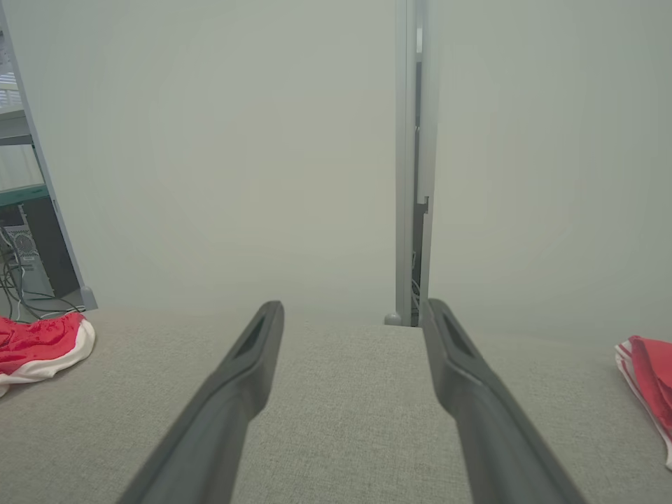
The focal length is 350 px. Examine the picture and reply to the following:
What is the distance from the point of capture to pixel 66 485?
241 millimetres

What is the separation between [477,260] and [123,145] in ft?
2.823

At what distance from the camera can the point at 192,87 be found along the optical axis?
762 mm

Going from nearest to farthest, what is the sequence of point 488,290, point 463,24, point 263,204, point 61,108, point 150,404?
point 150,404
point 463,24
point 488,290
point 263,204
point 61,108

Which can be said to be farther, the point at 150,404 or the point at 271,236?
the point at 271,236

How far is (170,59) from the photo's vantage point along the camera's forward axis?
758mm

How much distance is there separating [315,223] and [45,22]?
791 mm

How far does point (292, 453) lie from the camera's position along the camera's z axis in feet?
0.839

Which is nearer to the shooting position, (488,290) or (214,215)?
(488,290)

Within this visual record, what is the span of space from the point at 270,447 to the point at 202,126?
71.6cm

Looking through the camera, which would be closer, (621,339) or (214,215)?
(621,339)

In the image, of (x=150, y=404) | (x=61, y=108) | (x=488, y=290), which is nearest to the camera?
(x=150, y=404)

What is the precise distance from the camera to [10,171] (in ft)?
6.814

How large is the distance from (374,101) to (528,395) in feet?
1.834

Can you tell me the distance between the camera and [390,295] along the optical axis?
761 millimetres

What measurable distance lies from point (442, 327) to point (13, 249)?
1734 millimetres

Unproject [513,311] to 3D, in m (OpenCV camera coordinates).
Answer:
(0.364, 0.121, 0.688)

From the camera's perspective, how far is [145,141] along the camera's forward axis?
838mm

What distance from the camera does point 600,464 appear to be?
22.8 cm

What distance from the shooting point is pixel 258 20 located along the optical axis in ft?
2.245

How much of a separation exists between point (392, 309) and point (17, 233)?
1.452m

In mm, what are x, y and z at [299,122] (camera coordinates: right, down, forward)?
(-73, -259, 718)

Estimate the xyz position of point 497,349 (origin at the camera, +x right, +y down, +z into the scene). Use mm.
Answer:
(190, 115, 392)
